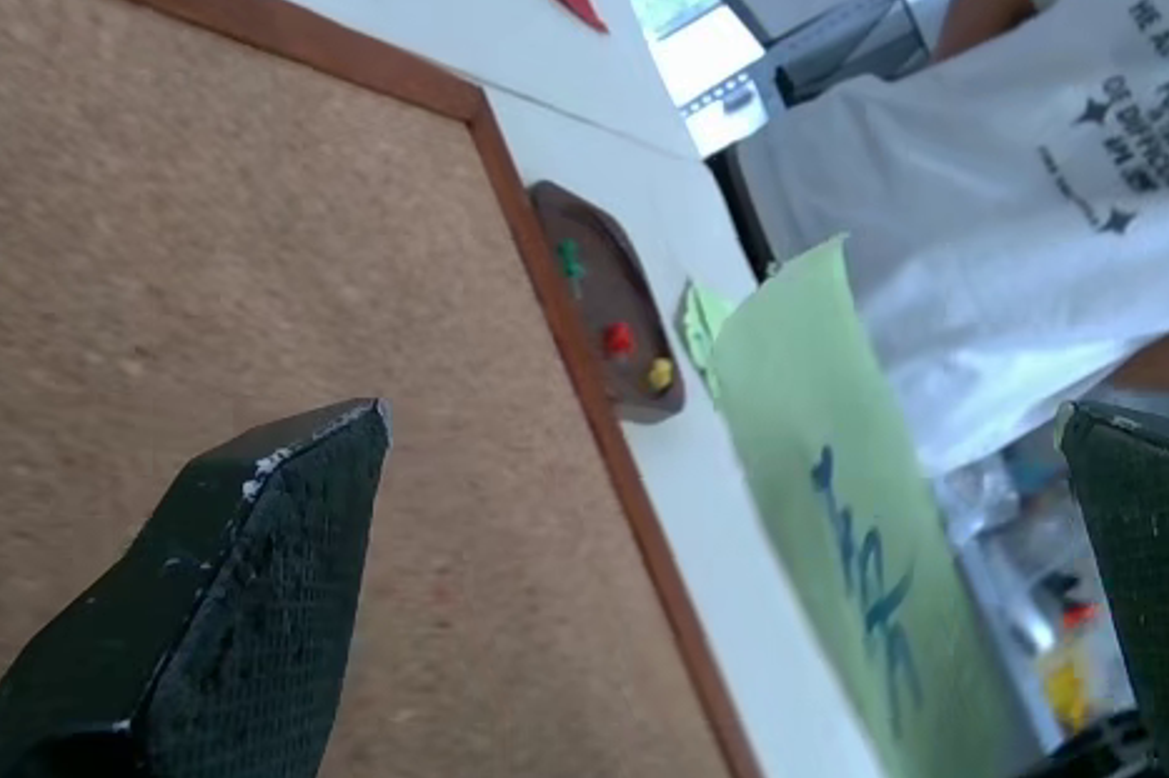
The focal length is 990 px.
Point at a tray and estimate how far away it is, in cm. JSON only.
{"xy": [607, 301], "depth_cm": 37.2}
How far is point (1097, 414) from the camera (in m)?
0.10
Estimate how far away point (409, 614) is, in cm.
19.6
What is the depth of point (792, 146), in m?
0.91
